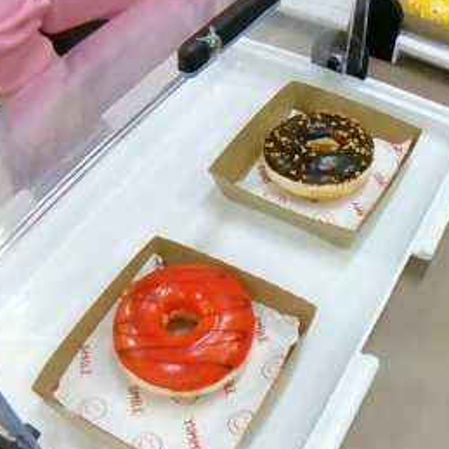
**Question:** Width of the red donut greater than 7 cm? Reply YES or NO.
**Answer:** YES.

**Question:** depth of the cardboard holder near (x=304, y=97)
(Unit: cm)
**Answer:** 55.4 cm.

